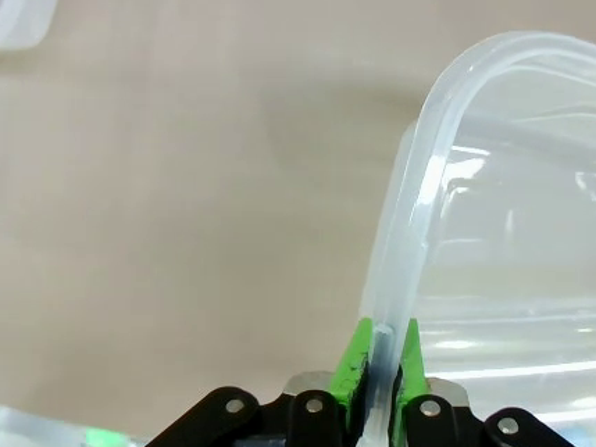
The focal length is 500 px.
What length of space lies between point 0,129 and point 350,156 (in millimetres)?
270

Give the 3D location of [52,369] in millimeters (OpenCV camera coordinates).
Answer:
(-209, 121, 378)

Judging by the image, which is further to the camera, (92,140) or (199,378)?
(199,378)

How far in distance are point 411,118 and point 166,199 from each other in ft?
0.618

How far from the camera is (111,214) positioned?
0.357 m

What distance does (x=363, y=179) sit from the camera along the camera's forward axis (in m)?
0.364

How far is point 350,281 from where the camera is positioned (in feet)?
1.242

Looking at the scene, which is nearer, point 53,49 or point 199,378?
point 53,49

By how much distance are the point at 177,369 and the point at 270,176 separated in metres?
0.170

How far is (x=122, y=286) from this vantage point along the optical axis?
36.8cm

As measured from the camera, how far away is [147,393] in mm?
386

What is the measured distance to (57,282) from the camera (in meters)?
0.364

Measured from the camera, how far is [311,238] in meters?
0.370

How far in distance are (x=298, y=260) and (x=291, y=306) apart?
3.6cm

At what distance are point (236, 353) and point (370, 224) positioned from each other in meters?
0.144

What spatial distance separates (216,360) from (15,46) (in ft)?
0.950

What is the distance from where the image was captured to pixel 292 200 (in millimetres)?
364

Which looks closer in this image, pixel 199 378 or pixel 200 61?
pixel 200 61

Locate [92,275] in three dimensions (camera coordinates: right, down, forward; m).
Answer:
(-0.158, 0.039, 0.365)

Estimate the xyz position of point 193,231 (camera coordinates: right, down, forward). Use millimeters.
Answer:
(-76, 5, 363)

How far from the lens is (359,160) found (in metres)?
0.361
